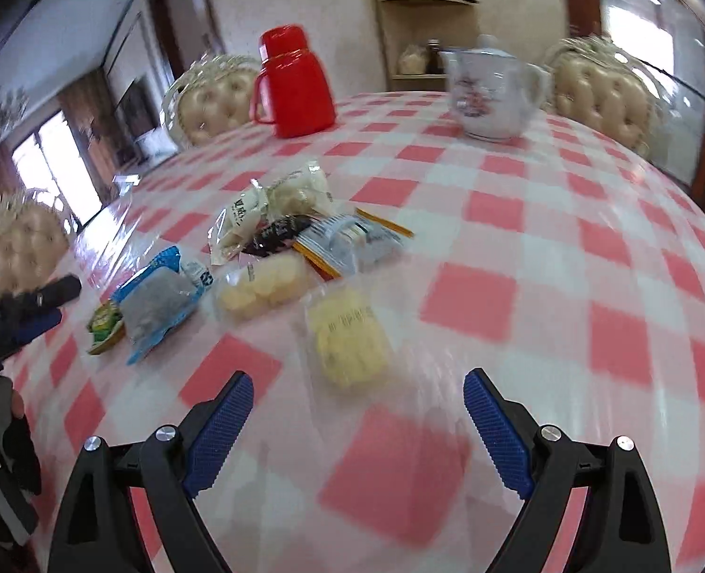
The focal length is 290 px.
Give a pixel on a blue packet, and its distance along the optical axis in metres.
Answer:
(158, 299), 0.176 metres

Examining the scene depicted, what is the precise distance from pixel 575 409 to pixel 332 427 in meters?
0.13

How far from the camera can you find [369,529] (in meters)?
0.09

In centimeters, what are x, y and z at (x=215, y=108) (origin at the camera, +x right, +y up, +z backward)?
(-58.8, 76.8, -97.5)

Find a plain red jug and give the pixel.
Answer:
(295, 82)

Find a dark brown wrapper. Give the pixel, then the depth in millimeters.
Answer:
[276, 233], 218 millimeters

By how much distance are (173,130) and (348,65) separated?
2.560 ft

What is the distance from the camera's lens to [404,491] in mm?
102

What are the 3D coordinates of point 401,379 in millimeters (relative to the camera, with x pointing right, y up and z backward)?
(25, -48, -142)

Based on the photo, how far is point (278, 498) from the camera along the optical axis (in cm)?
10.6

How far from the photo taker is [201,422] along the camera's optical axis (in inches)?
2.92

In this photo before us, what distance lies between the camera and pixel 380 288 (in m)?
0.19

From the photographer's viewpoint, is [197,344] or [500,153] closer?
[197,344]

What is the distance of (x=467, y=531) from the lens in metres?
0.08

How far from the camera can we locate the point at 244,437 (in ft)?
0.43

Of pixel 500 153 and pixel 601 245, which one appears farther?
pixel 500 153

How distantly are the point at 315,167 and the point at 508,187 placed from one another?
19.6cm

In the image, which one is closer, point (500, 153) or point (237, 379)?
point (237, 379)

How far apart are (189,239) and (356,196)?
0.19 meters

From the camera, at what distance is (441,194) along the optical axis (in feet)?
0.86
